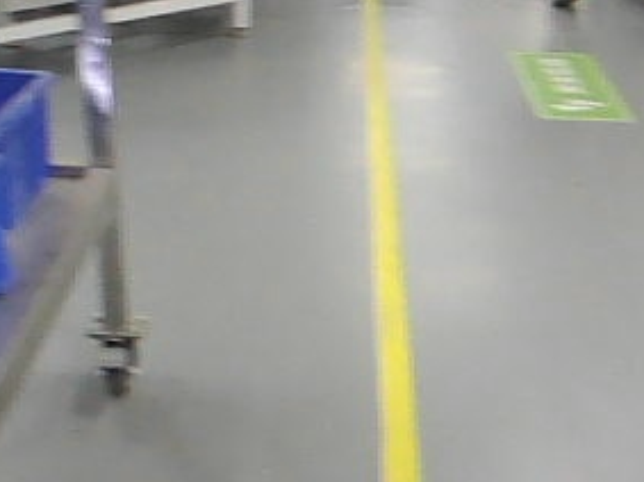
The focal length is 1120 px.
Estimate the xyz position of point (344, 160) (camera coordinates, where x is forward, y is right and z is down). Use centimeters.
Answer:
(295.8, 6.0, -21.0)

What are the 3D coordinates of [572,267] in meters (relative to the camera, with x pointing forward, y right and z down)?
(2.401, 0.532, 0.057)

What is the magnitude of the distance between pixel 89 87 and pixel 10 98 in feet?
0.383

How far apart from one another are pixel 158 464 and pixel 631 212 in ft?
4.808

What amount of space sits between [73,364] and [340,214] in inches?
33.91

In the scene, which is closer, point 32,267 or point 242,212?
point 32,267

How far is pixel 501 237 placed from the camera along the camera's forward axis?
99.89 inches

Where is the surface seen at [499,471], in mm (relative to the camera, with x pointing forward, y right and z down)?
(1715, 273, 355)

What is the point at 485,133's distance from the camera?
3.209m

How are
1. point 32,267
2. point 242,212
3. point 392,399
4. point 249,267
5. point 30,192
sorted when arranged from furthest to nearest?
1. point 242,212
2. point 249,267
3. point 392,399
4. point 30,192
5. point 32,267

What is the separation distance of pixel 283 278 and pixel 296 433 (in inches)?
22.20

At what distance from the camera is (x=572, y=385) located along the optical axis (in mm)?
1962

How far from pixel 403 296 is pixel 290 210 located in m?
0.495

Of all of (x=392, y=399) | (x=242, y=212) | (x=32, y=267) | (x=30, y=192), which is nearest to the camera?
(x=32, y=267)

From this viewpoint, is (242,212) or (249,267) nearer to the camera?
(249,267)

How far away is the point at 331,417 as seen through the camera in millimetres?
1838

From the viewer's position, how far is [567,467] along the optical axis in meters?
1.734

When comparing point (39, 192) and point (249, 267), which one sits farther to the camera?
point (249, 267)

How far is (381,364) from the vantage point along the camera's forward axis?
199.7cm

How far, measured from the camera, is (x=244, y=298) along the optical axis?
221.5cm

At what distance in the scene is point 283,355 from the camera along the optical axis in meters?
2.017

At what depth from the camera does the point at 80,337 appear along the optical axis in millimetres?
2047

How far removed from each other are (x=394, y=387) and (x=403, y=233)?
669mm
